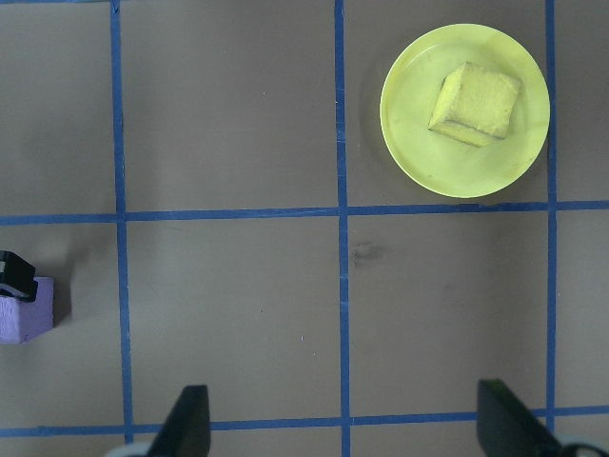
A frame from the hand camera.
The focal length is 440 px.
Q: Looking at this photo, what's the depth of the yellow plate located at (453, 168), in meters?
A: 0.49 meters.
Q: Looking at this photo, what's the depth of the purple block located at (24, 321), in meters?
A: 0.44 meters.
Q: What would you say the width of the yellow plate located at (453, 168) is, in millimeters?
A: 183 millimeters.
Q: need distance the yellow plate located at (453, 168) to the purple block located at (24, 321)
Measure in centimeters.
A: 47 centimeters.
